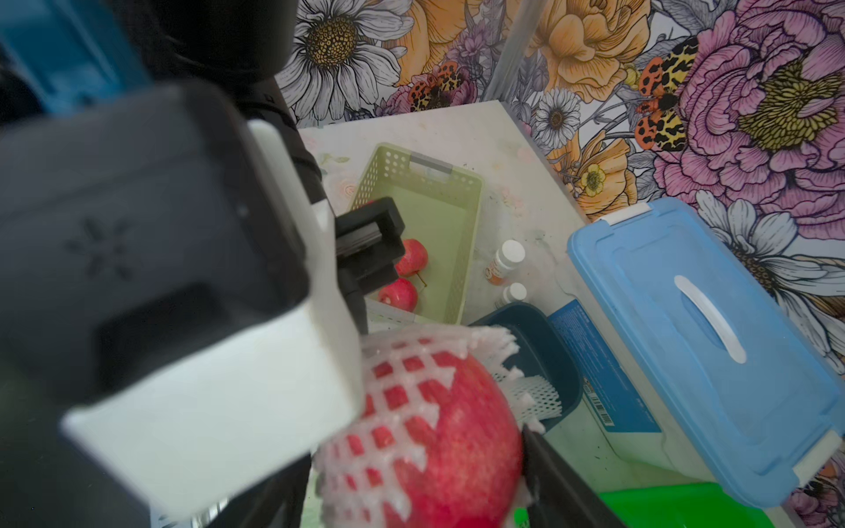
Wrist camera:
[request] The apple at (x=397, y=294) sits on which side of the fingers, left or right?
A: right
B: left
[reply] B
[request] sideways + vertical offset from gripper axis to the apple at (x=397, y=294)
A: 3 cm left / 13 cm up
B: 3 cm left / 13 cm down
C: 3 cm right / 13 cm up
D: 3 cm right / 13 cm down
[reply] B
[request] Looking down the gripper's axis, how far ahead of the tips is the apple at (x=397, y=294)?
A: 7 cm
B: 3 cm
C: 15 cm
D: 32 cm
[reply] D
